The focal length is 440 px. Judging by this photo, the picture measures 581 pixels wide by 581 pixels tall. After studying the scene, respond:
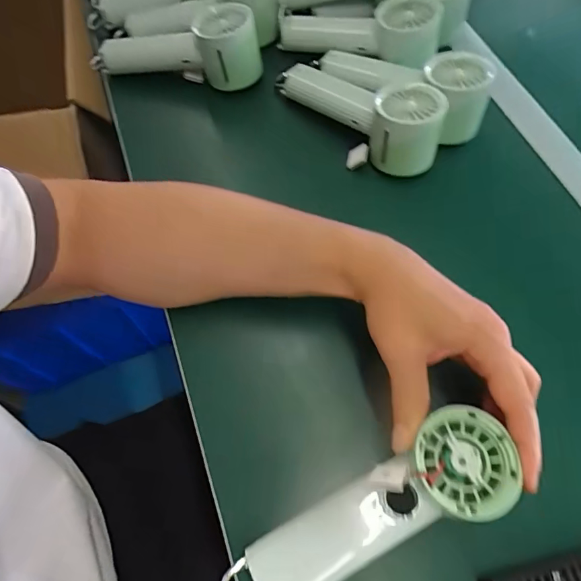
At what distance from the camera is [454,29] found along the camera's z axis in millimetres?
492

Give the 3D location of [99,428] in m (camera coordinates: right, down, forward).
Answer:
(-0.231, 0.167, 0.530)

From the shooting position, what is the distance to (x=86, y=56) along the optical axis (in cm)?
50.2

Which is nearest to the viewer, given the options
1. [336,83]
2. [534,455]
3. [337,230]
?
[534,455]

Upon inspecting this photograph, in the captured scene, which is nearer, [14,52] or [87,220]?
[87,220]

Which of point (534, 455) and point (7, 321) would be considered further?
point (7, 321)

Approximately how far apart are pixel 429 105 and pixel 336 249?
188mm

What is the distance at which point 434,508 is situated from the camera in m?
0.276

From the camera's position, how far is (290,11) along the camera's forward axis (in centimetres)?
49.1

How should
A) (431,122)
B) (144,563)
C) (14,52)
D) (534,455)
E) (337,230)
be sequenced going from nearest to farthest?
1. (534,455)
2. (337,230)
3. (431,122)
4. (144,563)
5. (14,52)

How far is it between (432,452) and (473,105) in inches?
12.06

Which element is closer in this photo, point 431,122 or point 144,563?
point 431,122

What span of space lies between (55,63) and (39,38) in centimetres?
3.8

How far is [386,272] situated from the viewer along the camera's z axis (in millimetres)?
292

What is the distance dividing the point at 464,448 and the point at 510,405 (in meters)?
0.041

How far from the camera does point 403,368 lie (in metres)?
0.288

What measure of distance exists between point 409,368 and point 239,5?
407 millimetres

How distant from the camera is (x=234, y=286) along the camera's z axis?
1.155 feet

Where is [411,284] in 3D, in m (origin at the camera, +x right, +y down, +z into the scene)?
(0.079, -0.004, 0.287)

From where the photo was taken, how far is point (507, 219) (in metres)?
0.499

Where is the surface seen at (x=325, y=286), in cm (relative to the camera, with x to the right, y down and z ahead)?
(2.5, -0.3, 31.9)

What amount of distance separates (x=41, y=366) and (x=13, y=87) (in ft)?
1.764

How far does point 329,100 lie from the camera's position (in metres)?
0.446
